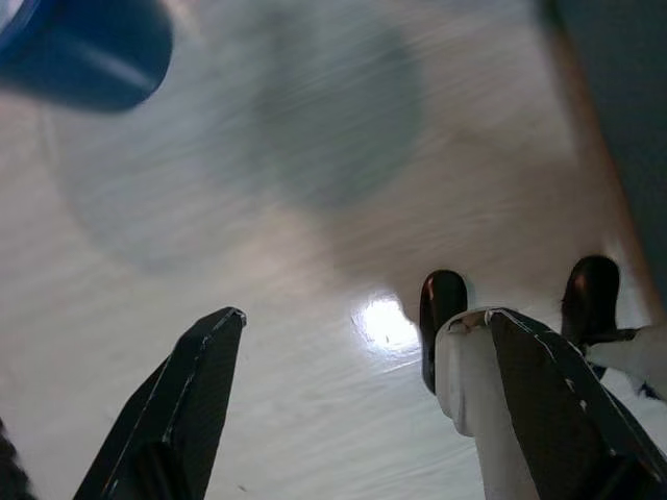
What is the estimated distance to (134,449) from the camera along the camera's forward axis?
6.4 centimetres

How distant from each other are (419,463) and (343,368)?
198 mm

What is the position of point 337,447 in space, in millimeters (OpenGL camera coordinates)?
(3, -320, -682)

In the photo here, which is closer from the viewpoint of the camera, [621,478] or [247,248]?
[621,478]

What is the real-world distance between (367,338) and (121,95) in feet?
1.697

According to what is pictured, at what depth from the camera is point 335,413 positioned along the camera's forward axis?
67.7cm

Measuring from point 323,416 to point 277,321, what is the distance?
0.559 ft

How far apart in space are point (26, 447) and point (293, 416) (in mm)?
463

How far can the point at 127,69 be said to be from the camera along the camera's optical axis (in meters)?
0.588

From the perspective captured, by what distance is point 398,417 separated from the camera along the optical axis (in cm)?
67.2

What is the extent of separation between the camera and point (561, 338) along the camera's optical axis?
89 millimetres

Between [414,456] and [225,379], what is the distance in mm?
672

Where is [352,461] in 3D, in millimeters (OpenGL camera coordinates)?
(28, -344, -683)

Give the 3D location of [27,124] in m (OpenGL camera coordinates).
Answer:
(-0.494, 0.200, -0.678)

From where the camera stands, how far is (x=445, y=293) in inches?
23.76

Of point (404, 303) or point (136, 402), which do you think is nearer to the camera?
point (136, 402)

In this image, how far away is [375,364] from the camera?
0.667m

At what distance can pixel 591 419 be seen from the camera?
0.070m

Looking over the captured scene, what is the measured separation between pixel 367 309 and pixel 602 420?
593mm

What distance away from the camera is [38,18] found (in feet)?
1.416

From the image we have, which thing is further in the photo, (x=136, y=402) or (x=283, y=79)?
(x=283, y=79)
